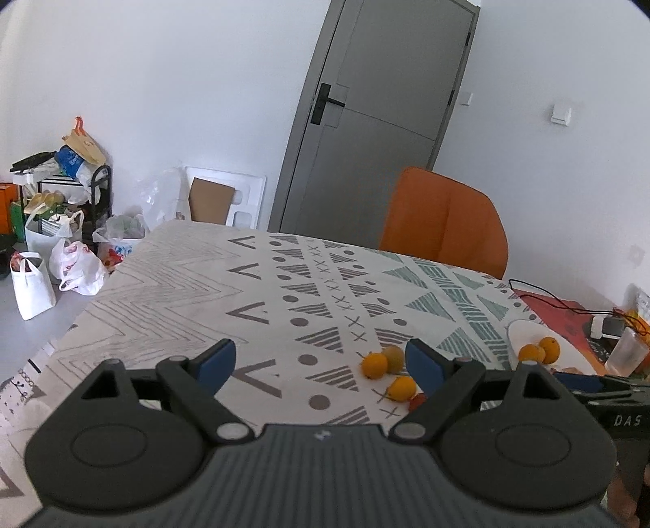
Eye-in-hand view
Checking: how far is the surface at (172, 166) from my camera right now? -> 57.2 inches.
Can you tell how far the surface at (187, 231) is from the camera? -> 16.8 inches.
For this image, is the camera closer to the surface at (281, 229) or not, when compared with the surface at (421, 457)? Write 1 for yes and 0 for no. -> 0
